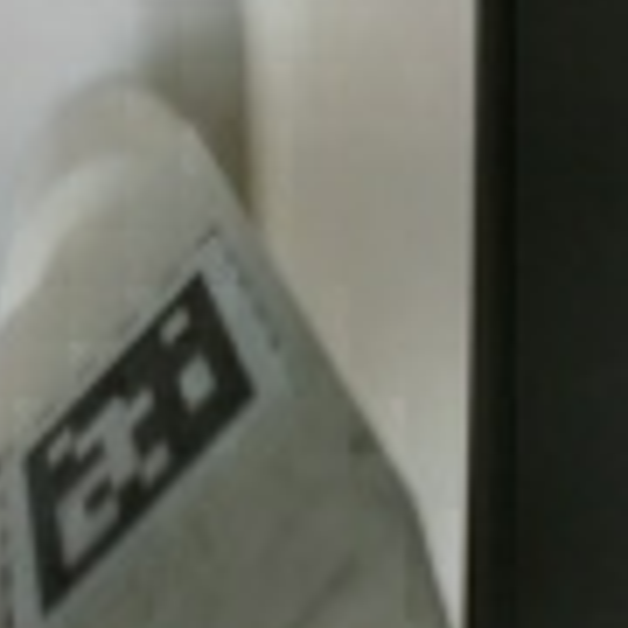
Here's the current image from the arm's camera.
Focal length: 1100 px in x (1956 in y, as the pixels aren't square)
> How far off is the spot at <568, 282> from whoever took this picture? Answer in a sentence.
Relative to the camera, the spot at <568, 282> sits at a depth of 0.18 m.
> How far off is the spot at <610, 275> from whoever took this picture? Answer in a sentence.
Relative to the camera, the spot at <610, 275> sits at a depth of 0.18 m.
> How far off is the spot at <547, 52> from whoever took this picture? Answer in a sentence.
Relative to the camera, the spot at <547, 52> sits at a depth of 0.17 m.
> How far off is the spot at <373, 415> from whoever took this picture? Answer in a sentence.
Relative to the camera, the spot at <373, 415> sits at a depth of 0.15 m.
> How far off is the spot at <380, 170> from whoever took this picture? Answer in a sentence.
Relative to the camera, the spot at <380, 170> sits at a depth of 0.14 m.
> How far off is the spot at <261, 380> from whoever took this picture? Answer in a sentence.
Relative to the camera, the spot at <261, 380> sits at a depth of 0.09 m.
